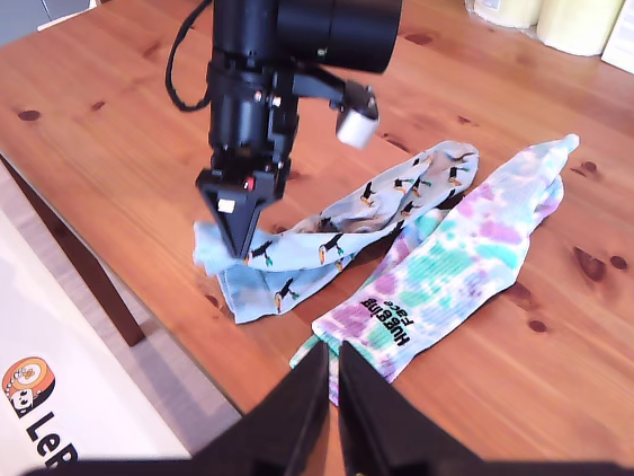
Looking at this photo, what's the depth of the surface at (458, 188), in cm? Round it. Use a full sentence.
The camera is separated from the surface at (458, 188) by 50 cm.

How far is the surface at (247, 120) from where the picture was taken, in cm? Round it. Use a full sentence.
Relative to the camera, the surface at (247, 120) sits at a depth of 33 cm.

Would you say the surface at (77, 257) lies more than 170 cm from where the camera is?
Nope.

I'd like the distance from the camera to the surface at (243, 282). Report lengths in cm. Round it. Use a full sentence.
The surface at (243, 282) lies at roughly 44 cm from the camera.

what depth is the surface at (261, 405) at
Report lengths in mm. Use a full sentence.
Seen from the camera, the surface at (261, 405) lies at a depth of 95 mm.

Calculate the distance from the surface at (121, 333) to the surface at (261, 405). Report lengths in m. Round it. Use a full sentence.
As the crow flies, the surface at (121, 333) to the surface at (261, 405) is 1.25 m.

